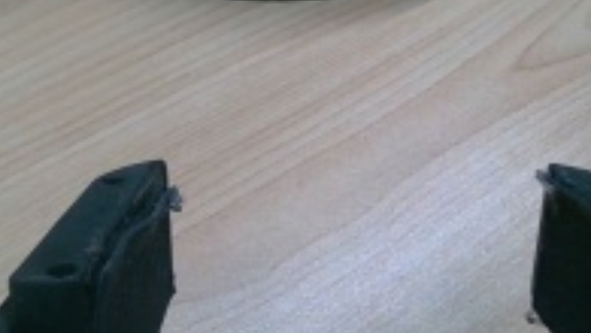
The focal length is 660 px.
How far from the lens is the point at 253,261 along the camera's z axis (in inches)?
5.92

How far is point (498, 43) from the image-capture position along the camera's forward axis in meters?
0.20

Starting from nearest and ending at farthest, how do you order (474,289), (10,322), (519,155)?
(10,322)
(474,289)
(519,155)

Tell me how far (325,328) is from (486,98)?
83 mm

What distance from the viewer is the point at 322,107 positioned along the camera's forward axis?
18.3cm

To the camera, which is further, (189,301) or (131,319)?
(189,301)

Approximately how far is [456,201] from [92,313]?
10.8 cm

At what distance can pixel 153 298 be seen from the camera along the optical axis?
0.291ft

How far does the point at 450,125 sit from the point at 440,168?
0.01 m

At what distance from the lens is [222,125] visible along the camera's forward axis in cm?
18.0

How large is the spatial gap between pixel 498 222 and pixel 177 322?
0.08 metres

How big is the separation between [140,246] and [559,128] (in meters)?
0.13

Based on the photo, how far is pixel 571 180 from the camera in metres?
0.09

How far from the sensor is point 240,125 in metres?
0.18

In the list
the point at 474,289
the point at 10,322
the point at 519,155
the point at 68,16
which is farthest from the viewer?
the point at 68,16

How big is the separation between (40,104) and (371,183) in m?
0.10

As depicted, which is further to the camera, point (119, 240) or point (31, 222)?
point (31, 222)

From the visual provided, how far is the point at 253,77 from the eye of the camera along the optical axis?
7.59 inches

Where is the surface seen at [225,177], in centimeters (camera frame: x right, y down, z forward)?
(-1.8, 0.3, 16.8)

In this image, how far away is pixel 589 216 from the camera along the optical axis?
0.09 metres

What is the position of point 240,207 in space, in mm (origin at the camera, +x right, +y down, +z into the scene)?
(-13, 10, 161)

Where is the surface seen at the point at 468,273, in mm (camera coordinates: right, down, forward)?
(38, 24, 146)
